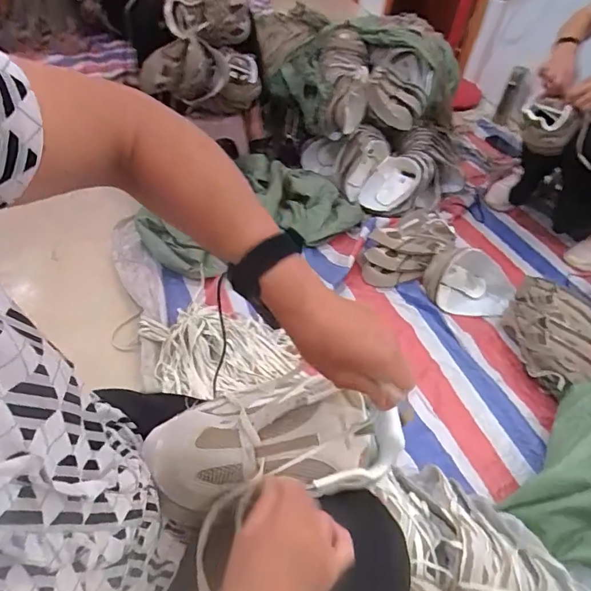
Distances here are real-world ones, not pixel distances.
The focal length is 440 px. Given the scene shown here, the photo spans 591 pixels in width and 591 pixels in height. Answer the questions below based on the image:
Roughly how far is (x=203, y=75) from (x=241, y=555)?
117.5 cm

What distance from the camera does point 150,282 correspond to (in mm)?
1135

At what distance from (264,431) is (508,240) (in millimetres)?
1288

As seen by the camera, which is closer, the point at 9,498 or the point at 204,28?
the point at 9,498

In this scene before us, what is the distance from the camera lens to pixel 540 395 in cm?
101.0

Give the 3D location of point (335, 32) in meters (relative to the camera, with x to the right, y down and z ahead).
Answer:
(0.135, -0.896, 1.503)

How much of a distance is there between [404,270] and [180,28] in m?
0.910

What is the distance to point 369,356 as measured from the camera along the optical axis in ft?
1.143

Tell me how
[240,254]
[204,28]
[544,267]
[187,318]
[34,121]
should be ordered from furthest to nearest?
1. [544,267]
2. [204,28]
3. [187,318]
4. [240,254]
5. [34,121]

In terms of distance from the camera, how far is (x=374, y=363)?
35.0 centimetres

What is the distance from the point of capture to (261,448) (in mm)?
431

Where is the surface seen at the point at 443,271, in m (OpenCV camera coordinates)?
(0.397, -0.065, 1.185)

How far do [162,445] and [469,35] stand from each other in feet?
8.022

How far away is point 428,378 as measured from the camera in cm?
102.9

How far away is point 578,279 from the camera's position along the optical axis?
50.91 inches

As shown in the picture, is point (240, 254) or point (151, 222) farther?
point (151, 222)

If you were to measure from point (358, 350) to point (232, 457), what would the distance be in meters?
0.172

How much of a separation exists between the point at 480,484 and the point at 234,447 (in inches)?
24.50

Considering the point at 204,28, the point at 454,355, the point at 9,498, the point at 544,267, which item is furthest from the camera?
the point at 544,267

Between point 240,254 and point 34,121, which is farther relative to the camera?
point 240,254

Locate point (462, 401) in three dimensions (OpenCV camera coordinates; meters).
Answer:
(0.377, 0.239, 0.996)

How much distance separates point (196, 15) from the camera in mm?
1212

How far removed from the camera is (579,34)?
1.291 metres
